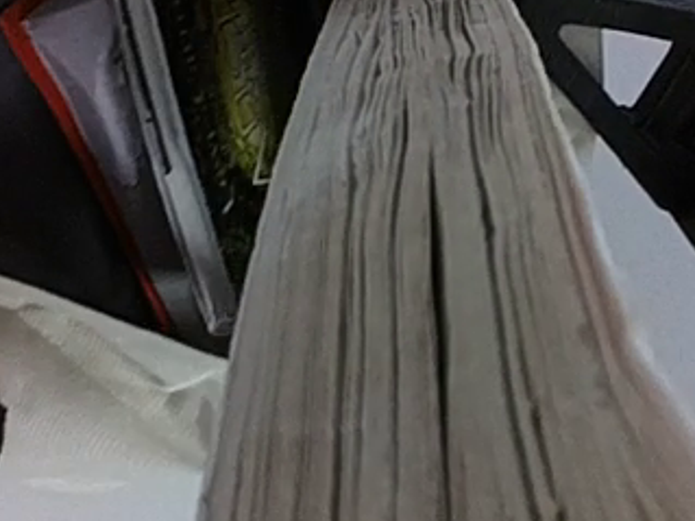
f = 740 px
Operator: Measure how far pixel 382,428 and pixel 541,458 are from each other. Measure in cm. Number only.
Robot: 1.4
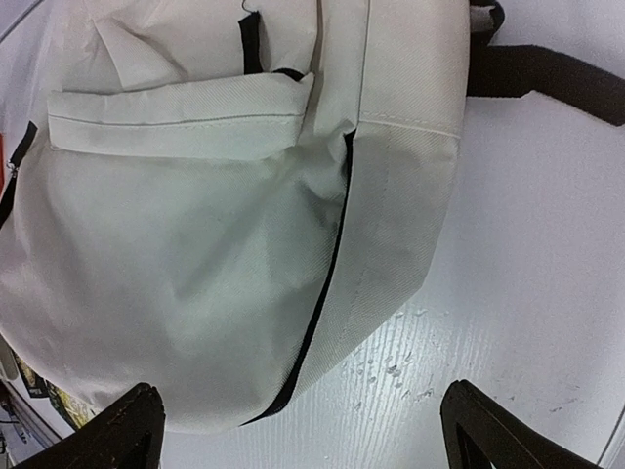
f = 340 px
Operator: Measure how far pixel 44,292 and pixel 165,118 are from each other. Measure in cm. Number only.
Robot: 14.7
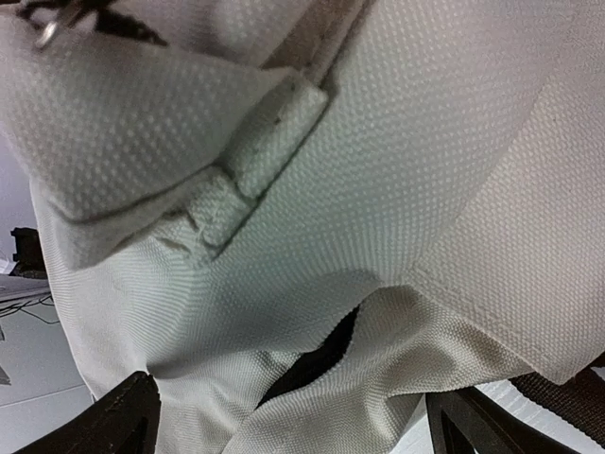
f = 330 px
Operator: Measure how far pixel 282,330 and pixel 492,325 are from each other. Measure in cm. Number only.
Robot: 5.7
